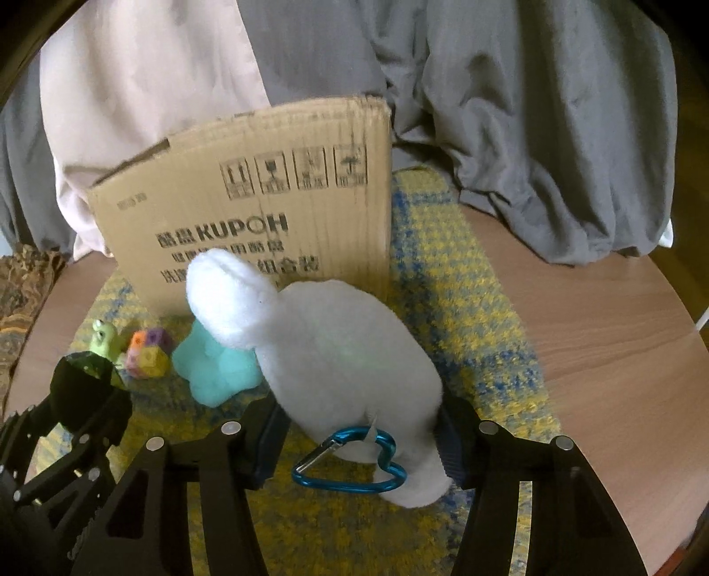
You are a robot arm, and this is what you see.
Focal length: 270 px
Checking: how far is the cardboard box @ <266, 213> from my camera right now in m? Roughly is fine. Roughly 0.15m.
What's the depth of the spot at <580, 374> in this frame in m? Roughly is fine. Roughly 0.17m.
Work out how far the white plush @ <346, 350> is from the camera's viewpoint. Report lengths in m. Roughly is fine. Roughly 0.08m.
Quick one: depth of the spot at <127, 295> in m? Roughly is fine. Roughly 0.26m.
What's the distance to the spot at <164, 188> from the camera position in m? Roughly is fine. Roughly 0.13m.
